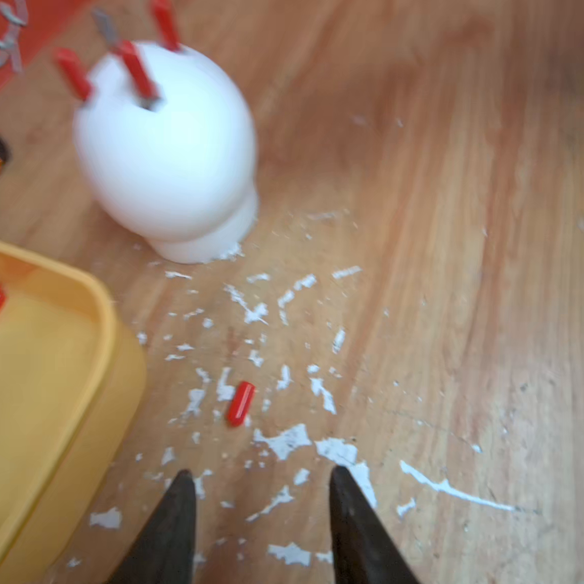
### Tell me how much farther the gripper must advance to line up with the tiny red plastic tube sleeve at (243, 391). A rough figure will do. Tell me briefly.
About 10cm, forward only.

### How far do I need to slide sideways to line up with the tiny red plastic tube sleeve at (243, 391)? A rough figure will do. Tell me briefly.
Close to 1cm left.

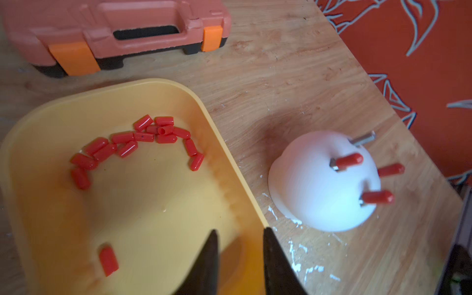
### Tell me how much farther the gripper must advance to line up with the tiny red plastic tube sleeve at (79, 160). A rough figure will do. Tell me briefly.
About 9cm, forward only.

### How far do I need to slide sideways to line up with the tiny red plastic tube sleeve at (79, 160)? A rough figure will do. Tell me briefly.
Close to 18cm left.

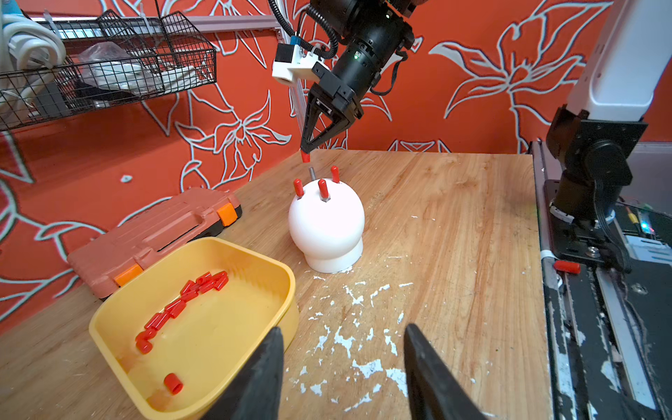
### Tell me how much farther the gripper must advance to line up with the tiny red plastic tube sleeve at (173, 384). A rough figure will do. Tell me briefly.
About 9cm, forward only.

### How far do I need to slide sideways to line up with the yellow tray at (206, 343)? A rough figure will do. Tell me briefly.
Close to 17cm left.

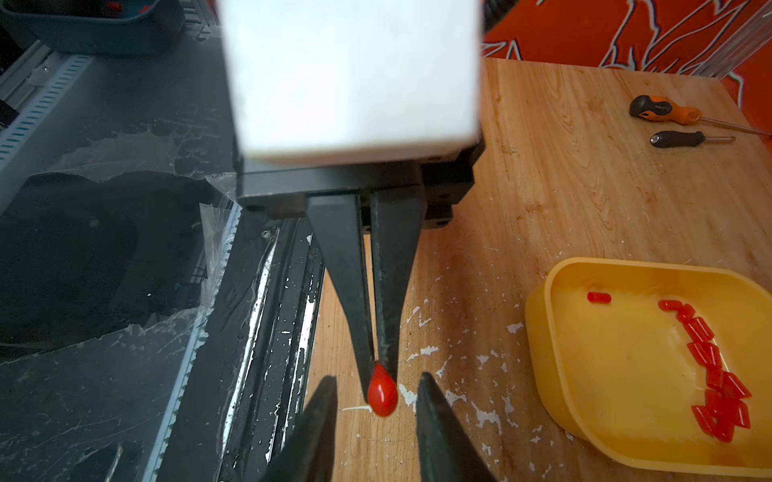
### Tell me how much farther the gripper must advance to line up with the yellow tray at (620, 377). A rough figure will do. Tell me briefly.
About 14cm, forward only.

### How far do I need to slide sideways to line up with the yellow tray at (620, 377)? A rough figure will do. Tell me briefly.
Close to 27cm right.

